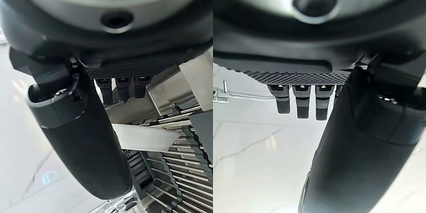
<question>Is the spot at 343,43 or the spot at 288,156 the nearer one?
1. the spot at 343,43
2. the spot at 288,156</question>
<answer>1. the spot at 343,43</answer>
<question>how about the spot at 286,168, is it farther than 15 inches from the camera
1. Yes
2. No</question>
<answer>1. Yes</answer>
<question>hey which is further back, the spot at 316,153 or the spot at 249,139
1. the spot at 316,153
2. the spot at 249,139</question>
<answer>2. the spot at 249,139</answer>
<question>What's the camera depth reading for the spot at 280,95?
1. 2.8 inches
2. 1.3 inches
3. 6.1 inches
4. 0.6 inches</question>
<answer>3. 6.1 inches</answer>
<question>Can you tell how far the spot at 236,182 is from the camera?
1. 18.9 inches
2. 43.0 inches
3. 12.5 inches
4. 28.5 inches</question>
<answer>4. 28.5 inches</answer>
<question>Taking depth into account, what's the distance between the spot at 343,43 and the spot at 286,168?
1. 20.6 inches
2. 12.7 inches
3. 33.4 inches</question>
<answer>3. 33.4 inches</answer>
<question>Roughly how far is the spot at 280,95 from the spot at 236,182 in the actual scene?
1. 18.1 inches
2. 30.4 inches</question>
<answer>2. 30.4 inches</answer>
